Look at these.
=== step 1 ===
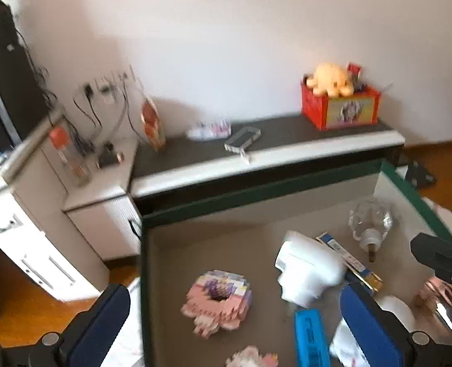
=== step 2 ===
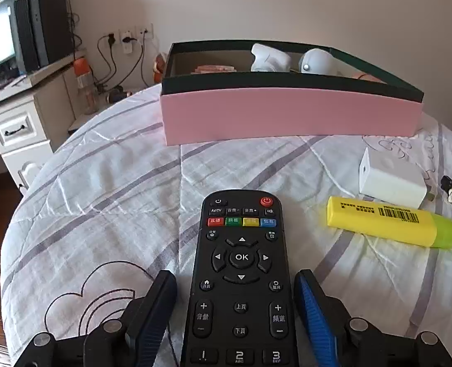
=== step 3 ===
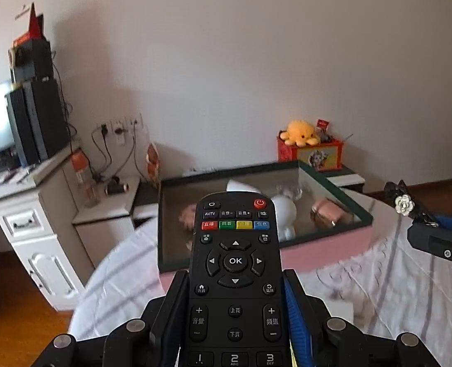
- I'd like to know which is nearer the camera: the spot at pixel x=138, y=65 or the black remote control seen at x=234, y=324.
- That would be the black remote control seen at x=234, y=324.
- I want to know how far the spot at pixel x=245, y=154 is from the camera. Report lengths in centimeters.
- Roughly 143.5 cm from the viewpoint.
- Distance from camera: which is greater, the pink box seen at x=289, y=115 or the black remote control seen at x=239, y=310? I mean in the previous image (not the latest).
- It would be the pink box.
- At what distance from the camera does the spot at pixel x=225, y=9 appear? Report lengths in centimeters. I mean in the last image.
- Estimated at 110.7 cm.
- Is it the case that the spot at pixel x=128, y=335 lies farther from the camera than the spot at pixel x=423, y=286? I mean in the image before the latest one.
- no
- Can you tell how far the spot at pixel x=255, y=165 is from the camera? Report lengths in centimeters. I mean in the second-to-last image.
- Looks like 18.4 cm.
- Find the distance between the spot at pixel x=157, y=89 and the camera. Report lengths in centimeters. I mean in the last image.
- The spot at pixel x=157, y=89 sits about 121.5 cm away.
